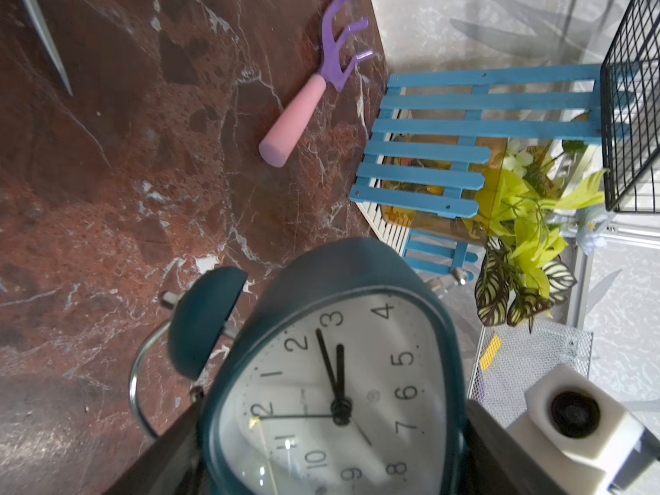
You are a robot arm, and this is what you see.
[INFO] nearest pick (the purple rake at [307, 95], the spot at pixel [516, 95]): the purple rake at [307, 95]
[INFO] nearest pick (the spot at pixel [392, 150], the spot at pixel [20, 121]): the spot at pixel [20, 121]
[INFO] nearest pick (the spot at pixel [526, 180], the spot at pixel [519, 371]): the spot at pixel [526, 180]
